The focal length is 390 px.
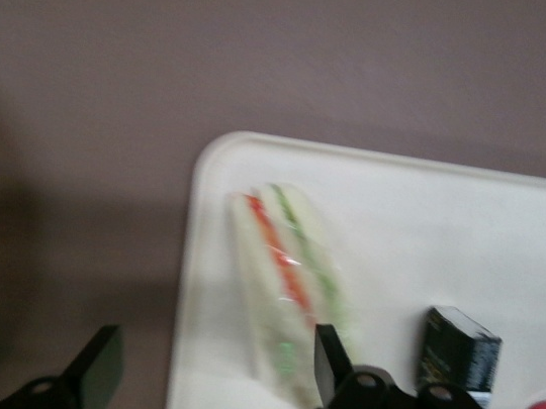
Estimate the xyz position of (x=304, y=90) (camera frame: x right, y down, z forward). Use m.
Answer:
(0.022, -0.080, 0.274)

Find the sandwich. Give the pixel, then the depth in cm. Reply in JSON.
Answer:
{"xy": [285, 281], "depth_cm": 28.6}

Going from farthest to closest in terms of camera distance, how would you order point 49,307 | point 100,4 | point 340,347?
1. point 49,307
2. point 100,4
3. point 340,347

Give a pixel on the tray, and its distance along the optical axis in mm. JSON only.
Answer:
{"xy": [447, 230], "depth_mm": 299}

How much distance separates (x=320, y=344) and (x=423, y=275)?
19.1 centimetres

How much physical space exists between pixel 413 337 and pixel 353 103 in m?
0.186

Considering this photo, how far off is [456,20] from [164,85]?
0.211m

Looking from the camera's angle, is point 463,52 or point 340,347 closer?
point 340,347

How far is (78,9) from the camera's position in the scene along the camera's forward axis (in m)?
0.250

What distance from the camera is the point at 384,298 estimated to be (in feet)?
0.985

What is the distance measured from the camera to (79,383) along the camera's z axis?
11.2 cm

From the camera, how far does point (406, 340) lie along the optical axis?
0.308 meters

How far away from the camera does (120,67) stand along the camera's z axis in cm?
25.8

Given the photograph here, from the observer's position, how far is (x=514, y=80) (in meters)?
0.290

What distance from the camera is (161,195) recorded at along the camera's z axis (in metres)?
0.272

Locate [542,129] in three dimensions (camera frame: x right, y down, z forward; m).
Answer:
(0.204, -0.057, 0.297)

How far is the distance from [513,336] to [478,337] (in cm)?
8.8

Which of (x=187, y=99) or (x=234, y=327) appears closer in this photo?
(x=187, y=99)

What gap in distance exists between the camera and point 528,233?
0.307 meters
